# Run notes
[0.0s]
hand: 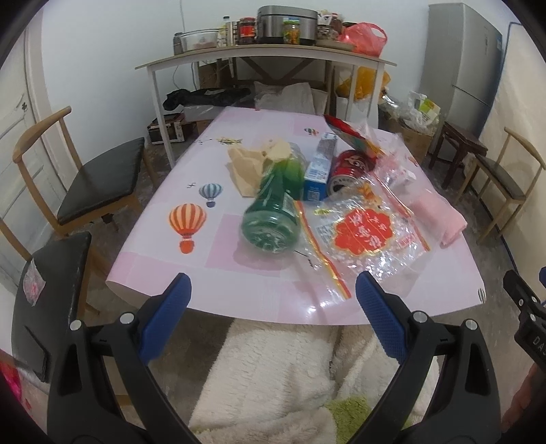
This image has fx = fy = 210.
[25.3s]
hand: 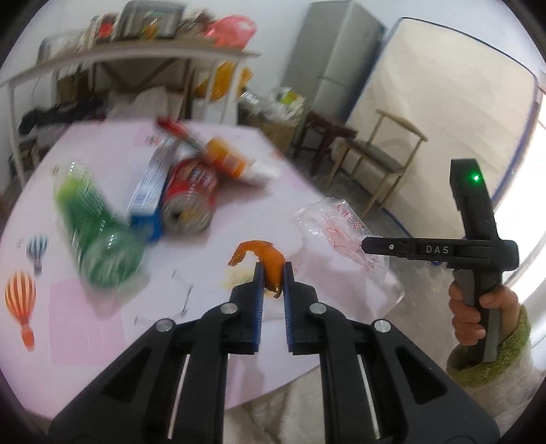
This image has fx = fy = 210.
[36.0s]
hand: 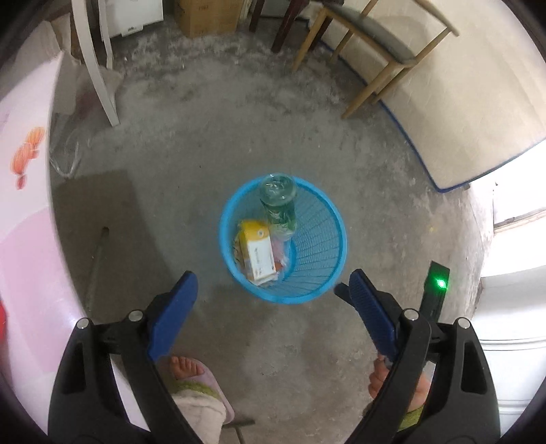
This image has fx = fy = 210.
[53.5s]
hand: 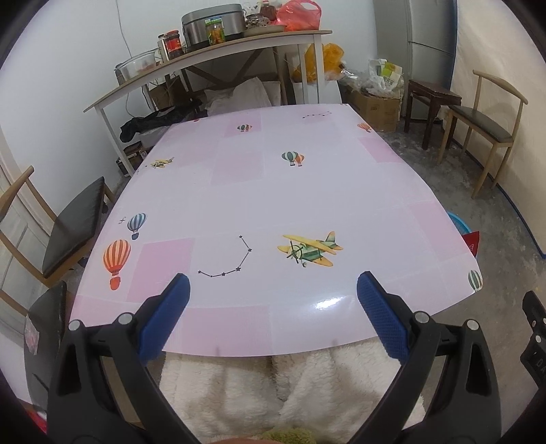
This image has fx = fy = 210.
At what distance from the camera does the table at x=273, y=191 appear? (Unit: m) About 0.309 metres.
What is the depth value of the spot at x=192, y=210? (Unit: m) About 0.309 metres.
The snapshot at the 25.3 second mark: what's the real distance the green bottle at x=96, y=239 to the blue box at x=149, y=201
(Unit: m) About 0.082 metres.
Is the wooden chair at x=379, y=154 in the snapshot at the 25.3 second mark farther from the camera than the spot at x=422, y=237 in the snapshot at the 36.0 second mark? Yes.
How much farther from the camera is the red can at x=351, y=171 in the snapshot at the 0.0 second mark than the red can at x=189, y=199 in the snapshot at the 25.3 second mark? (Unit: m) 0.090 metres.
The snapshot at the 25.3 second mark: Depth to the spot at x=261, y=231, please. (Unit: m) About 0.283 metres.
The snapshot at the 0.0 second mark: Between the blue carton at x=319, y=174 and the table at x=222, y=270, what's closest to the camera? The table.
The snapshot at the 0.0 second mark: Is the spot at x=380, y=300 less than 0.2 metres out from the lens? Yes.
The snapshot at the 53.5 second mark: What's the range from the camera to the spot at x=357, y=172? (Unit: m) About 0.313 metres.
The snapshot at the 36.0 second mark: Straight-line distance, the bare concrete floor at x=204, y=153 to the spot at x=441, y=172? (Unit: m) About 1.213 metres.
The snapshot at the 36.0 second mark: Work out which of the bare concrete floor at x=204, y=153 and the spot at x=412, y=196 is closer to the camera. The bare concrete floor at x=204, y=153.
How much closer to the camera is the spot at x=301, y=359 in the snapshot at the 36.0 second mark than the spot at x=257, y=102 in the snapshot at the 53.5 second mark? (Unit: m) 0.723 metres.
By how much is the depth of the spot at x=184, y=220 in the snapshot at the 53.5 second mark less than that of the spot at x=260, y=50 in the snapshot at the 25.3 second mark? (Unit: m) 1.343 metres.
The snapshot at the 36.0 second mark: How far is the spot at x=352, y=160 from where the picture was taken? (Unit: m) About 0.790 metres.
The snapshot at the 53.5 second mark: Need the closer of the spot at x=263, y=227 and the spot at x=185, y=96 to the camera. The spot at x=263, y=227.
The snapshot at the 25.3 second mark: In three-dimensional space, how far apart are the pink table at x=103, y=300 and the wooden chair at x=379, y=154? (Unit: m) About 1.501 metres.
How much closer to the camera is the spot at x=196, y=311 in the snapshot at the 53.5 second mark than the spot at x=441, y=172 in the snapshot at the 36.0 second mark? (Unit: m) 0.704 metres.
